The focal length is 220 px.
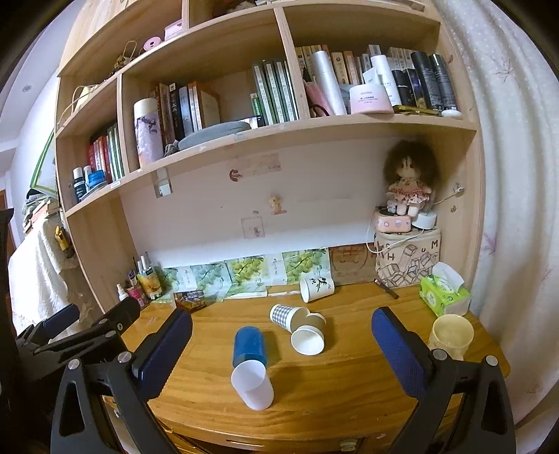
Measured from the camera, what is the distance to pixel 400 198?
20.61 inches

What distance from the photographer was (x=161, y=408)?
30.3 centimetres

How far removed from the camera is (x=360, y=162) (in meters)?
0.591

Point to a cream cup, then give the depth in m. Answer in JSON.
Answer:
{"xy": [450, 335], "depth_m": 0.311}

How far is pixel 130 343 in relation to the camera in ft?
1.664

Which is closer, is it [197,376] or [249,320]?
[197,376]

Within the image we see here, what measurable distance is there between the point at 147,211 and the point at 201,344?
548 millimetres

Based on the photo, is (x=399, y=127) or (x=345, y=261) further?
(x=345, y=261)

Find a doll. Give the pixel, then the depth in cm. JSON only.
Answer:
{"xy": [409, 191], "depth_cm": 50.3}

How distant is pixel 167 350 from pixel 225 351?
45.5 cm

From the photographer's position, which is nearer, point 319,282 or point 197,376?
point 197,376

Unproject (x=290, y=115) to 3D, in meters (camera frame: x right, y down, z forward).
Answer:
(0.019, -0.302, 0.426)

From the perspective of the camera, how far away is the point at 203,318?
609 millimetres

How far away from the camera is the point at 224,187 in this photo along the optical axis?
2.169 feet

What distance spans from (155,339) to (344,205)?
0.646m

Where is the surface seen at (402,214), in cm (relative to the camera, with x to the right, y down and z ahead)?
(34.2, -9.1, 53.9)

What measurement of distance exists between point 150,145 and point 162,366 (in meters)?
0.473

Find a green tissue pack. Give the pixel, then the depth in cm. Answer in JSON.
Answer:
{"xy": [441, 295], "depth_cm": 39.8}

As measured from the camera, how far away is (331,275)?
0.719m

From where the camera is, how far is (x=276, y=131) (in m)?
0.319
